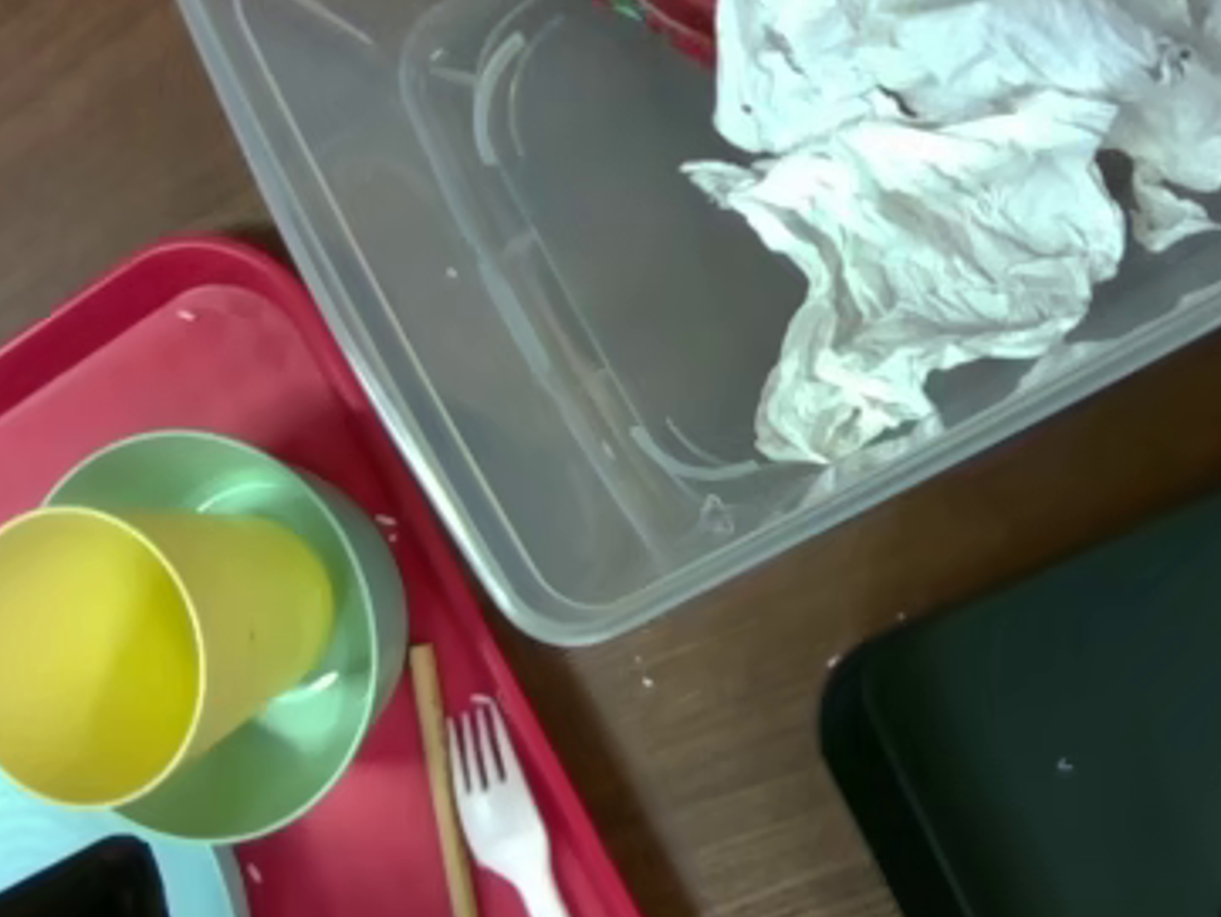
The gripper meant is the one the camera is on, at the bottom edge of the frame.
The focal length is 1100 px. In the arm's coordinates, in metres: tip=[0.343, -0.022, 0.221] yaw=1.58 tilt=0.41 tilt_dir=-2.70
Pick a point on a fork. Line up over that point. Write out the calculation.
Fork: at (502, 820)
Where the gripper would land: (833, 566)
Gap right in the picture ≈ -0.100 m
Gap up in the picture ≈ -0.082 m
Picture right, in the arm's axes = (cos(yaw), sin(yaw)) = (cos(1.58), sin(1.58)) = (-0.009, 1.000)
Picture up, in the arm's axes = (-sin(yaw), cos(yaw)) = (-1.000, -0.009)
Move = gap right · picture right + gap up · picture up = -0.100 · (-0.009, 1.000) + (-0.082) · (-1.000, -0.009) = (0.083, -0.099) m
Target = tip + move = (0.343, -0.022) + (0.083, -0.099) = (0.426, -0.121) m
Distance to move = √(0.083² + (-0.099)²) = 0.129 m
Lined up before moving (within 0.02 m)? 0.129 ≥ 0.02, so no
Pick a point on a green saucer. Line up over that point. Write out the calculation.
Green saucer: at (262, 779)
Where the gripper would land: (833, 566)
Gap right in the picture ≈ -0.166 m
Gap up in the picture ≈ -0.066 m
Picture right, in the arm's axes = (cos(yaw), sin(yaw)) = (cos(1.58), sin(1.58)) = (-0.009, 1.000)
Picture up, in the arm's axes = (-sin(yaw), cos(yaw)) = (-1.000, -0.009)
Move = gap right · picture right + gap up · picture up = -0.166 · (-0.009, 1.000) + (-0.066) · (-1.000, -0.009) = (0.067, -0.165) m
Target = tip + move = (0.343, -0.022) + (0.067, -0.165) = (0.410, -0.187) m
Distance to move = √(0.067² + (-0.165)²) = 0.178 m
Lined up before moving (within 0.02 m)? 0.178 ≥ 0.02, so no
